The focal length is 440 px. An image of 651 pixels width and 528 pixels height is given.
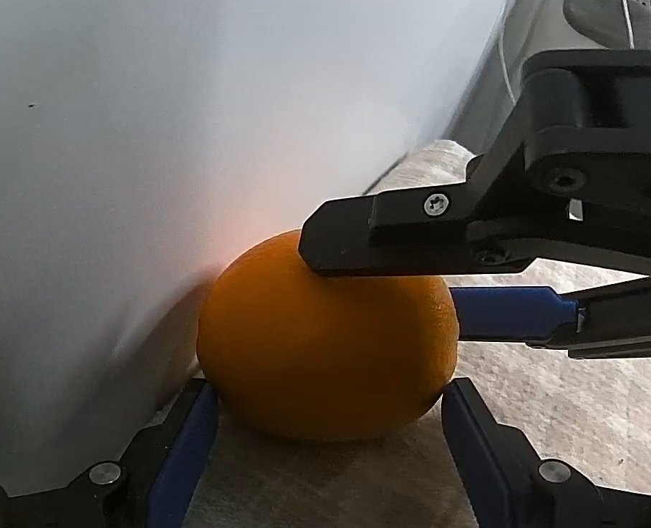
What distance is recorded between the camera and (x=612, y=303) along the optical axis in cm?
11.8

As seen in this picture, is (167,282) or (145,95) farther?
(167,282)

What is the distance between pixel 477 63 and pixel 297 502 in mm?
422

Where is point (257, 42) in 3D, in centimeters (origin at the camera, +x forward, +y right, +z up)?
(8.5, -1.5, 4.7)

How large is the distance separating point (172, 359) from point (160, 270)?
0.138ft

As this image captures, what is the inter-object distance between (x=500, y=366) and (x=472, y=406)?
0.280 ft

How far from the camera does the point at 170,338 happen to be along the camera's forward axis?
0.124 meters

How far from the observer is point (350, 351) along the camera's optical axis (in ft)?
0.324

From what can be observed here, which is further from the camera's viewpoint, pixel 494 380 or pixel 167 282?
pixel 494 380

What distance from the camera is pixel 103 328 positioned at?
0.295 feet

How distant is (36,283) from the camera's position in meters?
0.065

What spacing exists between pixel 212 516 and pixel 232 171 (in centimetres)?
9.4

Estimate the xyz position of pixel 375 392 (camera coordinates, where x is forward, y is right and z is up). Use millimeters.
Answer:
(102, 12, -31)

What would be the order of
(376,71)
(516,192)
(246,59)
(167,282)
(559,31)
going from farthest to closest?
(559,31) → (376,71) → (167,282) → (246,59) → (516,192)

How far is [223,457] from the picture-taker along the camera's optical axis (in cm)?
11.9

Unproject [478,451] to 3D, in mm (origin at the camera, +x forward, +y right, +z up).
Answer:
(84, 33, -40)

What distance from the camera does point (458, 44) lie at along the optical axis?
0.268 meters

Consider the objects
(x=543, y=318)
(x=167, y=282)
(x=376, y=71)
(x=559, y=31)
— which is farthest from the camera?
(x=559, y=31)

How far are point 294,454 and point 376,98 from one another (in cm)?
14.1

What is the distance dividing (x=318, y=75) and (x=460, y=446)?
0.348 ft

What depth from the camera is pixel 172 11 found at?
0.060 meters

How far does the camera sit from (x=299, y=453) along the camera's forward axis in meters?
0.126

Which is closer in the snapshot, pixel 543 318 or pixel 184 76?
pixel 184 76
